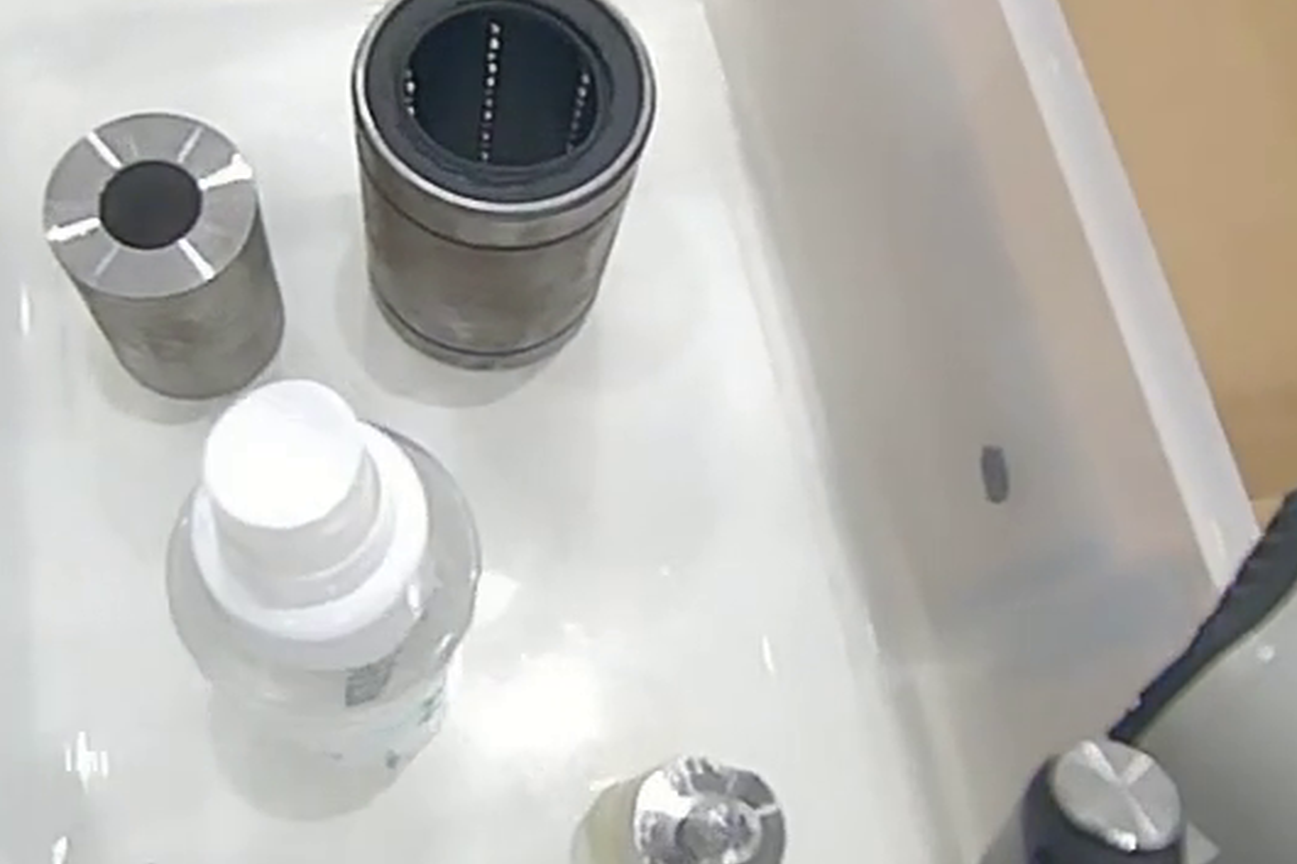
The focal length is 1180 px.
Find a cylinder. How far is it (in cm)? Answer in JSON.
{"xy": [500, 89], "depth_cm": 21.9}
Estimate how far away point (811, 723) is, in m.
0.24
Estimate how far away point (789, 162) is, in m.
0.26
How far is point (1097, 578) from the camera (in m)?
0.17
